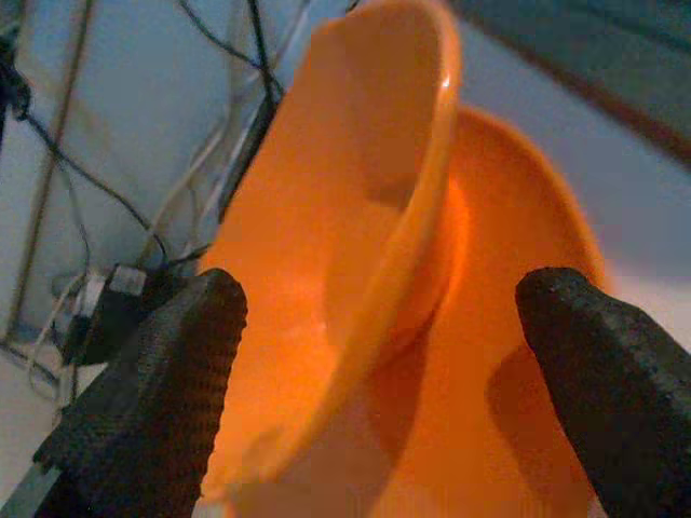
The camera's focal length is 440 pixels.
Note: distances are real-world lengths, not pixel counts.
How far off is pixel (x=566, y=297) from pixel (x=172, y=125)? About 17.2in
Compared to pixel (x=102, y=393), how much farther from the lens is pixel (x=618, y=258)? About 2.0in
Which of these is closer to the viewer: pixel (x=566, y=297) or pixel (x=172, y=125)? Pixel (x=566, y=297)
